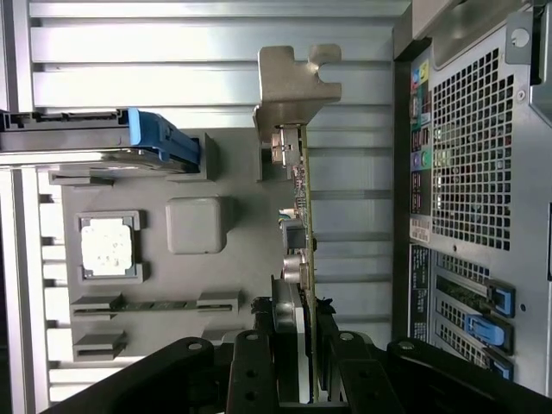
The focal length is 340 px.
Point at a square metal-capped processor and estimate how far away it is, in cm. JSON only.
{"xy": [109, 233], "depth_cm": 29.2}
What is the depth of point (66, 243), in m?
0.305
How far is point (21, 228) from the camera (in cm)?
31.3
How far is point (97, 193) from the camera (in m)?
0.305
